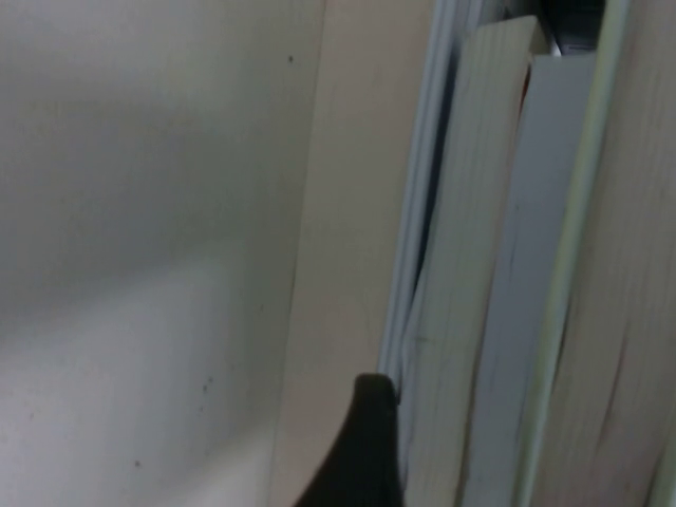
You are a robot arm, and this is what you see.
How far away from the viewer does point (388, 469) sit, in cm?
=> Approximately 8.1 centimetres.
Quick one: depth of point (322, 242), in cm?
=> Approximately 18.9 centimetres.
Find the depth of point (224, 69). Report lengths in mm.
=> Approximately 145 millimetres.
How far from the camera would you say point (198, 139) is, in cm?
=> Approximately 14.0 centimetres.
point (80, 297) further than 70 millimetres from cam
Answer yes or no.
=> Yes.
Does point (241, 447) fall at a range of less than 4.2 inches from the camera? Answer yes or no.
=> No.
